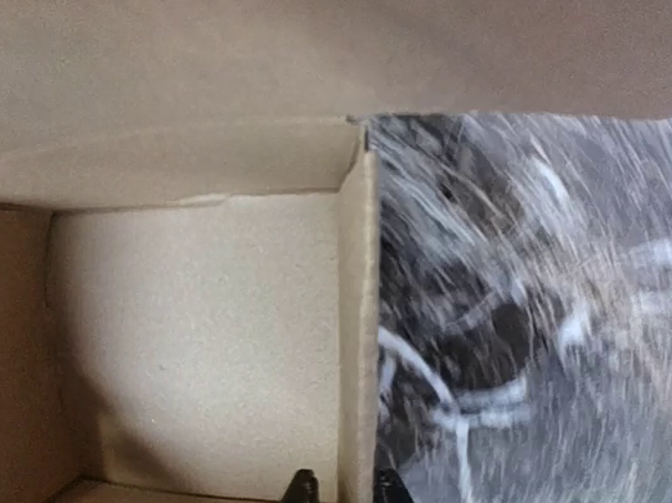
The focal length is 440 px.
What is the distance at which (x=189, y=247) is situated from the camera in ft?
0.42

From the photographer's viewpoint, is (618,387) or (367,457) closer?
(367,457)

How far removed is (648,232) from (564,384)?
0.06m

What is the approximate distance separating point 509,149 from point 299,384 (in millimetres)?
95

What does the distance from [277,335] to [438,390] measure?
52mm

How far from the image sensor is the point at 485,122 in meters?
0.13

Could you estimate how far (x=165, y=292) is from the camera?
0.13 meters

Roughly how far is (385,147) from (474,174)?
0.091ft

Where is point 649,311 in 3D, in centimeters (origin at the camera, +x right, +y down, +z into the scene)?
(10.7, 2.0, 12.4)

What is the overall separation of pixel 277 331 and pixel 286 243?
0.083 ft

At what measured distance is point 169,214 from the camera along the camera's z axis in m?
0.13

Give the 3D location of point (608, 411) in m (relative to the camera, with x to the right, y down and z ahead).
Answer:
(0.094, 0.055, 0.125)

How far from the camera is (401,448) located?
12.9cm

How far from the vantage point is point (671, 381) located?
12.4 centimetres

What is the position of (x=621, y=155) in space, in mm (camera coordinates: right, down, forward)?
(95, -33, 124)

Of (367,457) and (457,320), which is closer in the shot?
(367,457)

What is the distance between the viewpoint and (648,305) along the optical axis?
12.4 cm

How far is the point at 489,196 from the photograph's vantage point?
126 mm

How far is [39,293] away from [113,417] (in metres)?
0.05

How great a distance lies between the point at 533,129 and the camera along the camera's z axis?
125 millimetres
